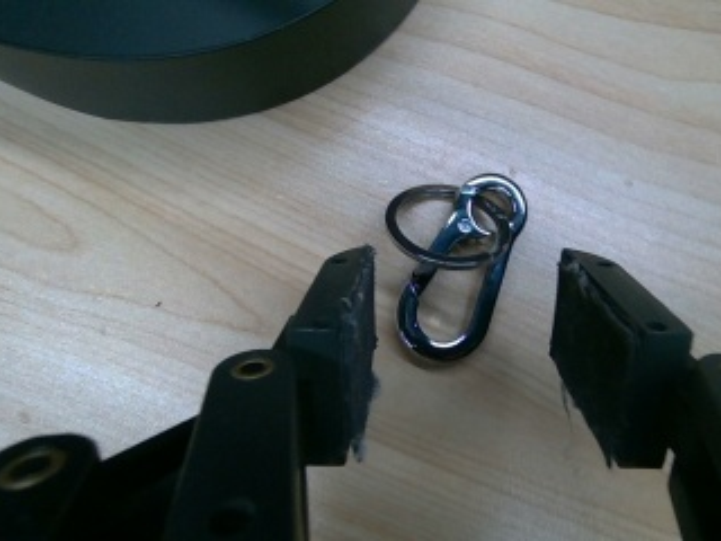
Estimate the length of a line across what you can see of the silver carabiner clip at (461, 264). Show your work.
Physical span ≈ 4.2 cm
Opposite edges: (453, 187), (471, 350)
Span in the image = sqrt((471 - 453)^2 + (350 - 187)^2) = 164 px
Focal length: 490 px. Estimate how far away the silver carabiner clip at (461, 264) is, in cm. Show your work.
Distance from the camera = focal length * physical span / span in the image = 490 * 4.2 / 164 = 12.5 cm
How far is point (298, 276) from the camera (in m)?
0.120
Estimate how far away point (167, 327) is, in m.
0.116
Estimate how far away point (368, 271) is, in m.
0.092
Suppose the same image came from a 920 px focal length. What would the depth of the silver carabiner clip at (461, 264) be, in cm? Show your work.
Distance from the camera = focal length * physical span / span in the image = 920 * 4.2 / 164 = 23.6 cm
